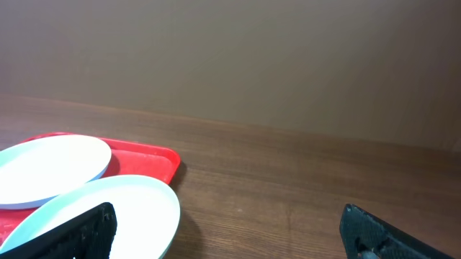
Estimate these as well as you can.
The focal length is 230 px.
Q1. Estimate the distance between the camera and the plate seen at (48, 165). Roughly is fine. Tell me briefly.
A1. About 392 mm from the camera.

Q2. In this wrist-cam shot, is the plate seen at (48, 165) on the left or the right side of the fingers? Tell me briefly.
A2. Easy: left.

